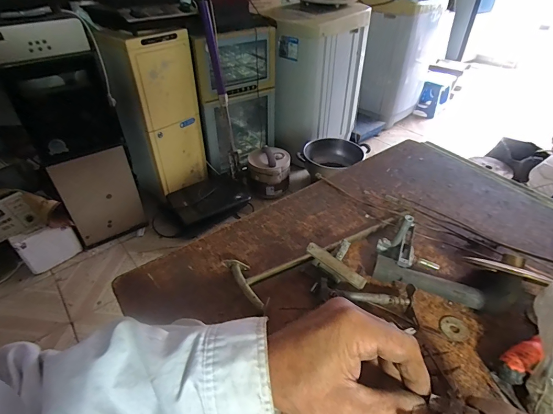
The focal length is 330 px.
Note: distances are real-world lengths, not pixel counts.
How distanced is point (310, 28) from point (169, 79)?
695 mm

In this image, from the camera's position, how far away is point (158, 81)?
1.264 metres

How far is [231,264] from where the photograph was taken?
0.399m

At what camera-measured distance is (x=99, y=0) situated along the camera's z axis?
108.5 centimetres

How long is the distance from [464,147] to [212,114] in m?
1.809

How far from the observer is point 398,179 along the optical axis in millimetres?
559

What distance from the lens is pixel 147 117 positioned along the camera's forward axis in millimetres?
1286

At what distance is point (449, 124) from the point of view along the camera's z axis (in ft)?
8.415

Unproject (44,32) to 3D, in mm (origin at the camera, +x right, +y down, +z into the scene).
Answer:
(-612, -461, 834)

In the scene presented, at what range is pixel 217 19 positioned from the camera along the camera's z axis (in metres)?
1.299

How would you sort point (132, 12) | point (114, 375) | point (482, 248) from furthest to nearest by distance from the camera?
point (132, 12) → point (482, 248) → point (114, 375)

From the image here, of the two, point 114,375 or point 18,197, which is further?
point 18,197

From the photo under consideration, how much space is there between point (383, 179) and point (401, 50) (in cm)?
186.7

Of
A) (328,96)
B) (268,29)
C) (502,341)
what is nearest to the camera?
(502,341)

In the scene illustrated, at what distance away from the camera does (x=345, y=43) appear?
1645 millimetres

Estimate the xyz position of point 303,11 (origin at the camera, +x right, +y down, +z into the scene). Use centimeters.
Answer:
(14.1, -101.7, 170.3)

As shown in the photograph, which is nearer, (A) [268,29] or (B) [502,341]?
(B) [502,341]

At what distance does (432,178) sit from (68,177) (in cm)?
116.6

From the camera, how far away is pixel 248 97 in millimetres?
1583

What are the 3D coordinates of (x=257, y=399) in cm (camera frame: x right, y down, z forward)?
(-1.3, 13.5, 22.9)

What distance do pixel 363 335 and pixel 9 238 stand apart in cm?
140.6

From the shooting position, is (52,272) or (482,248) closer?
(482,248)

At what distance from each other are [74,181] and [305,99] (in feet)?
3.712
